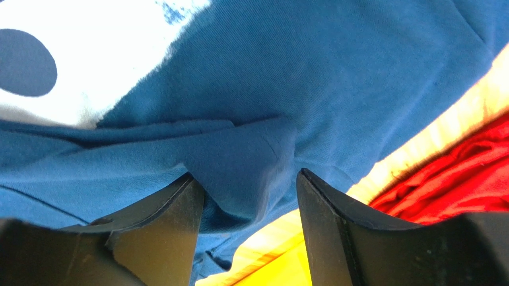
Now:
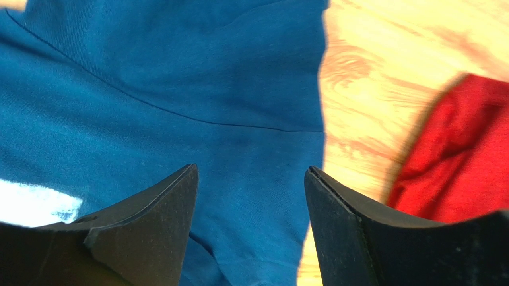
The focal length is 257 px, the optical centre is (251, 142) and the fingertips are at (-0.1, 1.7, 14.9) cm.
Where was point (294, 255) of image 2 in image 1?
[359, 170]
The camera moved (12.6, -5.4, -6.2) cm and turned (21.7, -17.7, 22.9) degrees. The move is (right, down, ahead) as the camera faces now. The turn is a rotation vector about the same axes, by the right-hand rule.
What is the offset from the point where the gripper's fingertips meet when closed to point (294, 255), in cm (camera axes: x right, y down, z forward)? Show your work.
Same point in image 1: (359, 170)
Lens distortion: small
Corrected for the turn = (359, 170) rotated by (-21.7, 17.7, -22.9) degrees = (514, 213)
Disparity in x = 514 - 294 = 220 px
Pixels from centre = 514 - 251 = 263 px
Depth = (focal length * move right - pixels from centre * move ahead) / disparity = (257 * 12.6 - 263 * (-6.2)) / 220 = (3238.2 - (-1630.6)) / 220 = 4868.8 / 220 = 22.1 cm
Right of the camera = (x - centre x) * depth / focal length = (294 - 251) * 22.1 / 257 = 3.7 cm
Down from the camera = (y - centre y) * depth / focal length = (255 - 142) * 22.1 / 257 = 9.7 cm
From the fingertips = (right, down, depth) - fingertips = (3.7, 9.7, 22.1) - (-0.1, 1.7, 14.9) = (3.8, 8.0, 7.2) cm
Between the fingers? no
